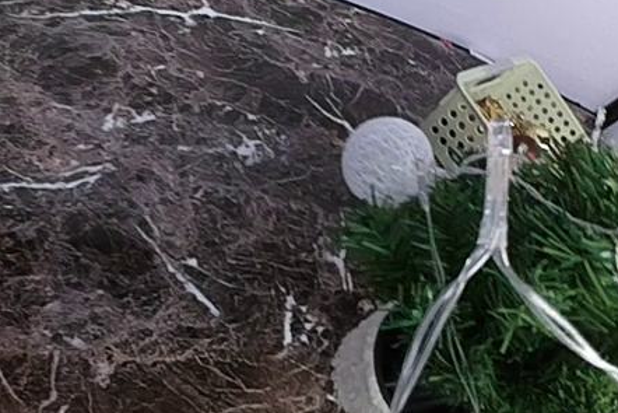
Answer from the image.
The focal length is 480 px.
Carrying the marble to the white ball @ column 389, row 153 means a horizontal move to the right in the frame.
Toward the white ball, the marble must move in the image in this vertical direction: up.
